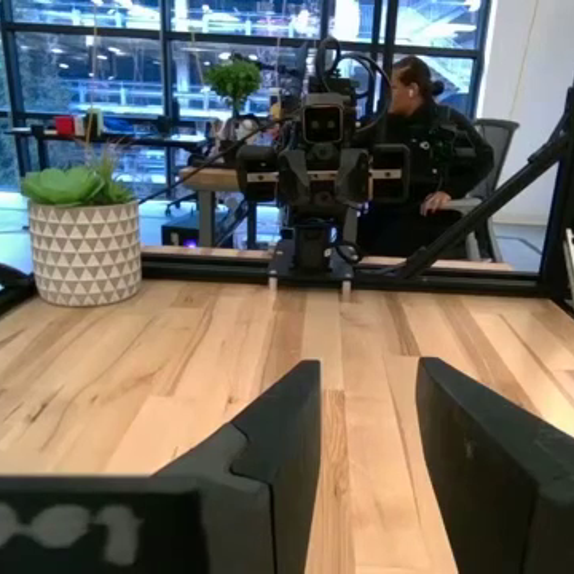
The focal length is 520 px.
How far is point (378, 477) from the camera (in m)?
0.375
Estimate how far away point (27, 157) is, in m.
4.020
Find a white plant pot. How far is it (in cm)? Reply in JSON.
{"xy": [85, 238], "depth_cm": 62.7}
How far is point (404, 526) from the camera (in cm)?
33.1
